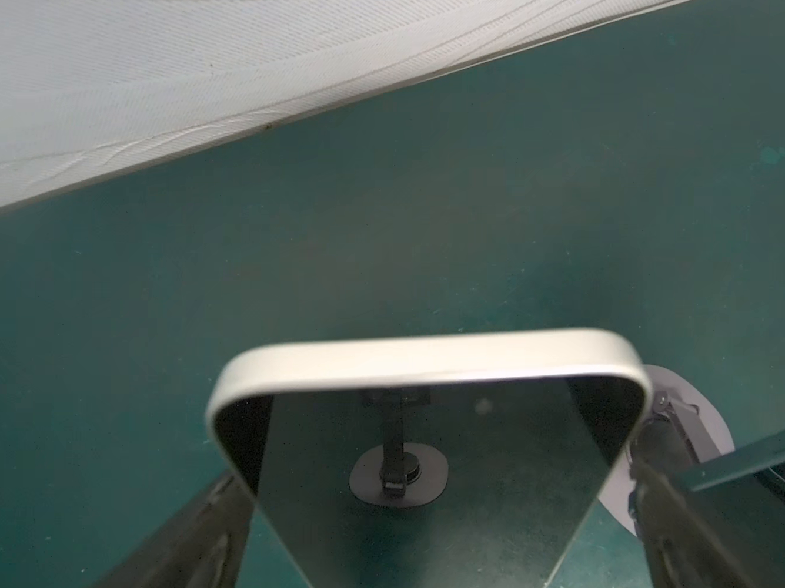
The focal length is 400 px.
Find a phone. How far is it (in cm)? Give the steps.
Location: (423, 473)
Edges: (248, 490), (608, 471)
Size in pixels = sqrt((608 - 248)^2 + (490 - 471)^2) = 361 px
Real size ≈ 6.9 cm
Depth = focal length * real size / size in pixels = 400 * 6.9 / 361 = 7.6 cm
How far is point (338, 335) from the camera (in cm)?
23.3
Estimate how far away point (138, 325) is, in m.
0.230
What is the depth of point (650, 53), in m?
0.300
